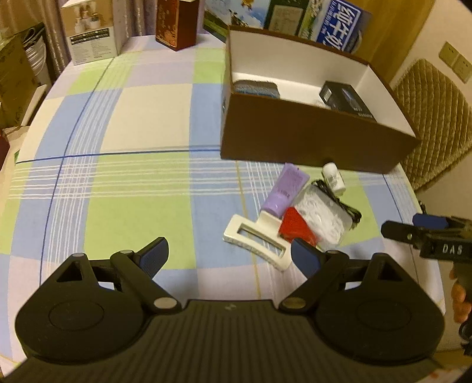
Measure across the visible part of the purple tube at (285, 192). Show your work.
Real size ≈ 3.3 cm
Opposite edges: (273, 186), (294, 198)
Size in the image = √((294 - 273)² + (198 - 186)²) = 24 px
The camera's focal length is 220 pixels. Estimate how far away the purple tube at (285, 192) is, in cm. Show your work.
Distance = focal length × real size / size in the image = 220 × 3.3 / 24 = 30.2 cm
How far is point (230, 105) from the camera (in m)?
0.24
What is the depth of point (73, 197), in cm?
25.8
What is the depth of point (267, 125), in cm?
26.5
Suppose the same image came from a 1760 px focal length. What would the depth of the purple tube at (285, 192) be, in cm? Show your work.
Distance = focal length × real size / size in the image = 1760 × 3.3 / 24 = 242.0 cm
